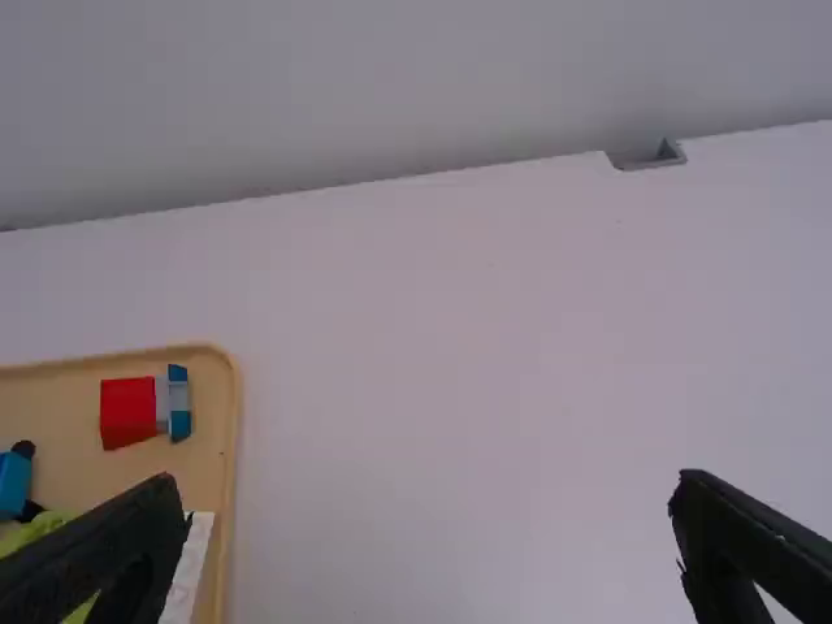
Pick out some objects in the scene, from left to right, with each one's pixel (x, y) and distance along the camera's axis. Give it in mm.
beige tray: [52, 404]; 326 mm
red and blue toy block: [133, 411]; 297 mm
blue toy block: [176, 373]; 320 mm
blue toy block: [181, 423]; 305 mm

